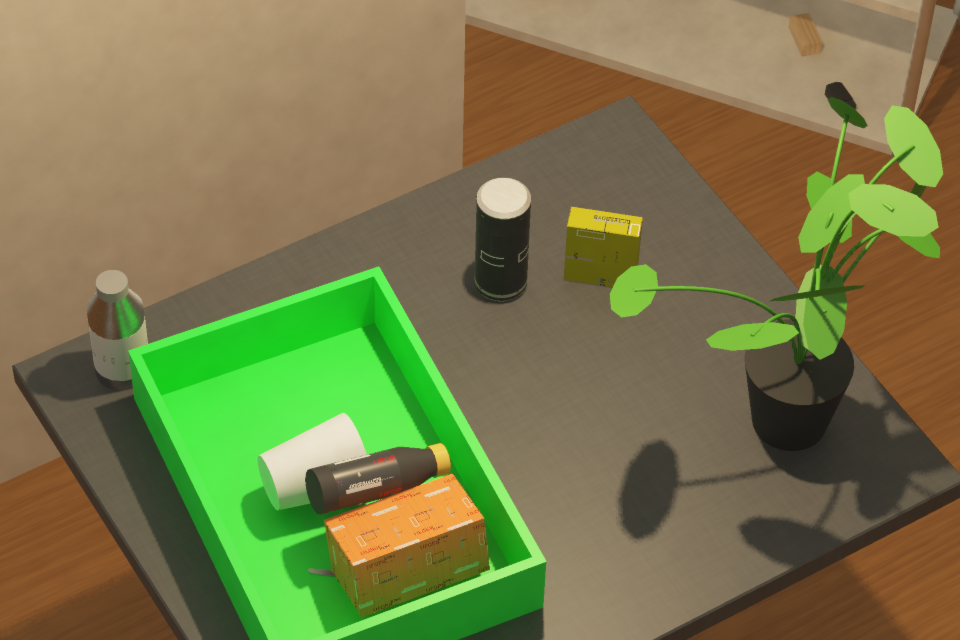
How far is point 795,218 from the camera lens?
3.839 metres

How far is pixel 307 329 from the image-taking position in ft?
9.191

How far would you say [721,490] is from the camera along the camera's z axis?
2.723 metres

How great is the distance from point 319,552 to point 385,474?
111 millimetres

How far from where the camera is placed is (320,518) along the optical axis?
2690 millimetres

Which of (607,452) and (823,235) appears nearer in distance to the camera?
(823,235)

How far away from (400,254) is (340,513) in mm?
328

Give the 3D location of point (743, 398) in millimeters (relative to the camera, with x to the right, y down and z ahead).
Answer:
(258, 77, 2793)

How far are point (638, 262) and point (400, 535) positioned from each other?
452 millimetres

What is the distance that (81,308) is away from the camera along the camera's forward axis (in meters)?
3.385

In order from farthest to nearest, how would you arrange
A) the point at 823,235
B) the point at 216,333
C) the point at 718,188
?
the point at 718,188
the point at 216,333
the point at 823,235

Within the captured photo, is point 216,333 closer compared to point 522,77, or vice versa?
point 216,333

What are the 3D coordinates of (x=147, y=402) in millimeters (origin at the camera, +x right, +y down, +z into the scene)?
(-316, 78, 2714)

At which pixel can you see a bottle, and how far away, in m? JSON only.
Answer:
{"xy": [373, 476], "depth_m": 2.611}

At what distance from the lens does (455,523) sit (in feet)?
8.500

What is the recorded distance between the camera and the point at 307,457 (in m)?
2.649

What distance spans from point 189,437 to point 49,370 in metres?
0.164

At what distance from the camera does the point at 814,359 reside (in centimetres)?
270.6
